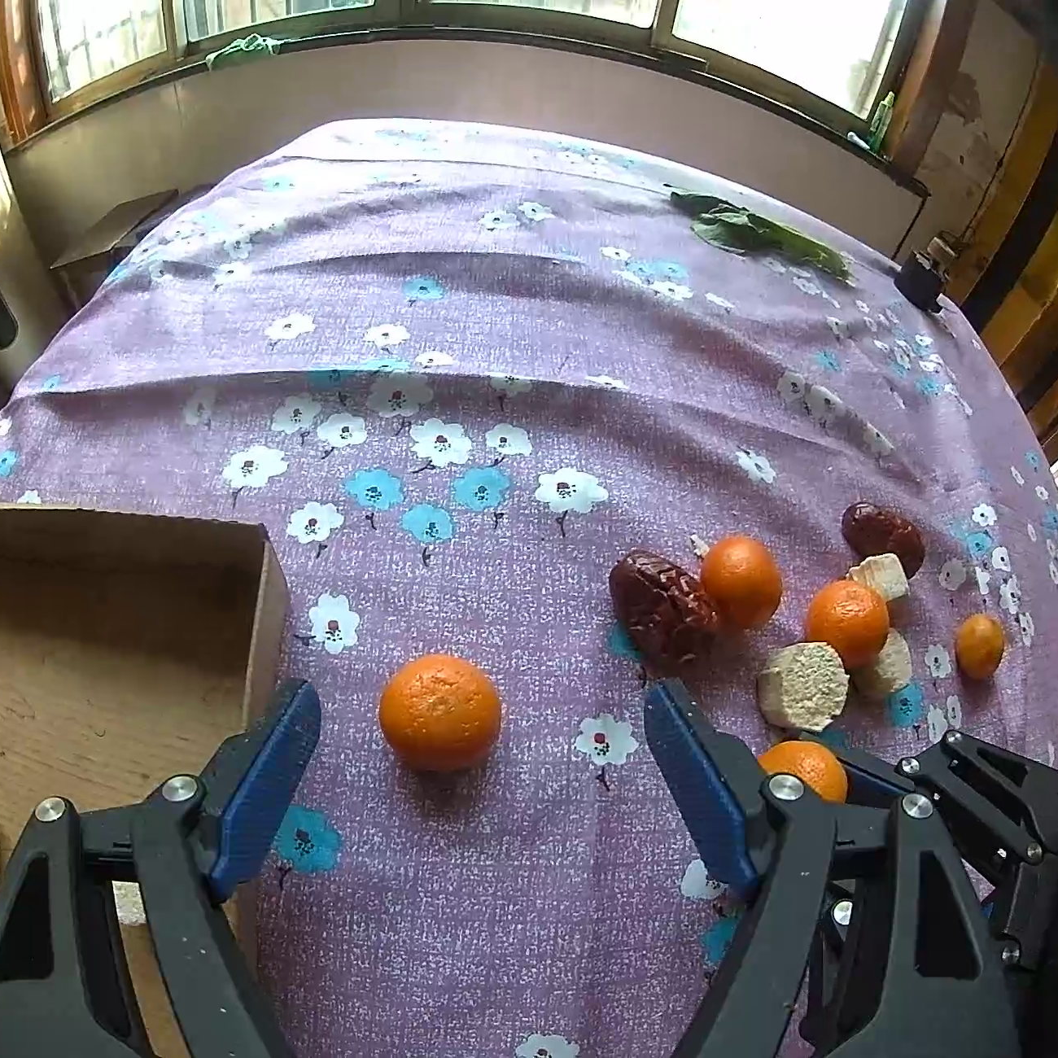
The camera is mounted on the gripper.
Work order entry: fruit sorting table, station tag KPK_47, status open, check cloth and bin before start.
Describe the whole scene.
A table covered with a purple floral cloth stands in front of a row of windows, with orange fruits, wrinkled dark red dates and pale chunks lying on it. An open box sits on the left, and a long green leafy item lies near the far edge. Black gripper parts with blue pads reach in from the bottom, on either side of one orange fruit.
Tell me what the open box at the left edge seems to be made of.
It seems to be made of brown cardboard.
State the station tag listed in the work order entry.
The station tag is KPK_47.
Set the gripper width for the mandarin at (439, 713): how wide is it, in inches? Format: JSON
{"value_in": 1.4}
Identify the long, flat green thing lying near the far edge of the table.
It looks like a green leaf or a small bunch of leaves.
